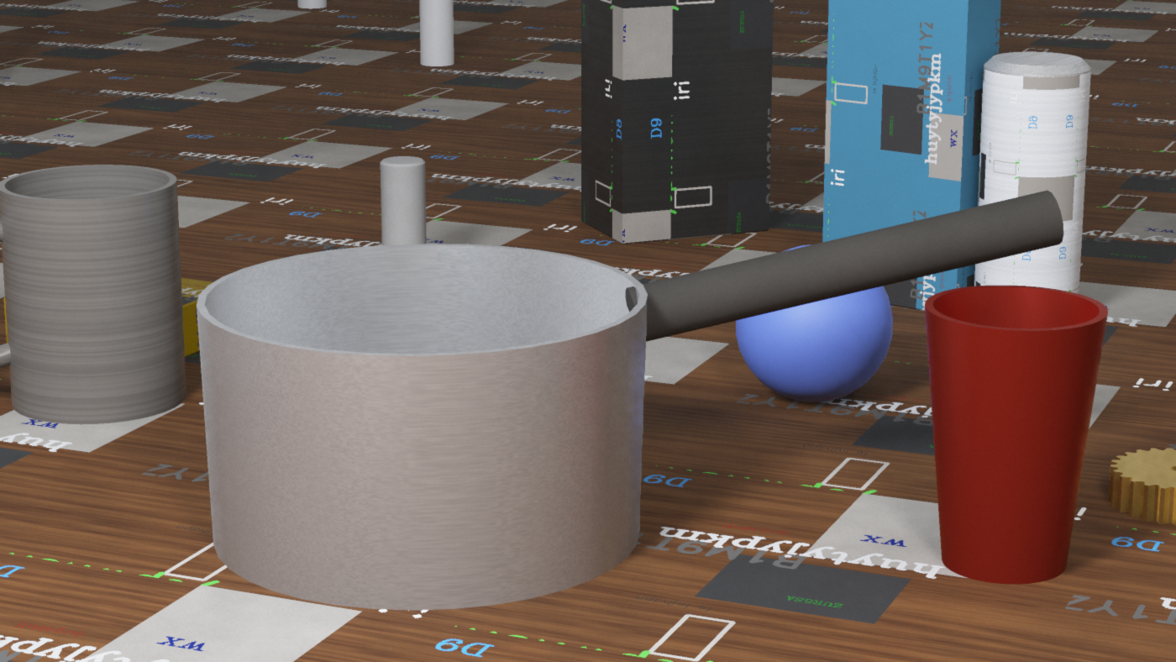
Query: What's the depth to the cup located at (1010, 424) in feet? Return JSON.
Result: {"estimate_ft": 2.9}
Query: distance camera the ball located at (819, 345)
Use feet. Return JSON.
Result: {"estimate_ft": 3.6}
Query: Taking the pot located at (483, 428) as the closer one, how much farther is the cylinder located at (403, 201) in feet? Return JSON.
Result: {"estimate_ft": 1.5}
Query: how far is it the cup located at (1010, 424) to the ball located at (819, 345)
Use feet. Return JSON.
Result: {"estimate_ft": 0.7}
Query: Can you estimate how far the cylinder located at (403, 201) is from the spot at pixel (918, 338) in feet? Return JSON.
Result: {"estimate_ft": 1.0}
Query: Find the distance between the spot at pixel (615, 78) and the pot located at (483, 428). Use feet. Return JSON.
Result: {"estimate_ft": 1.9}
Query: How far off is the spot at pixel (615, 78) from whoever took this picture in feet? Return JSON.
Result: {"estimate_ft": 4.6}
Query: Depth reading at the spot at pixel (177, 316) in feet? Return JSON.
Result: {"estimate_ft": 3.7}
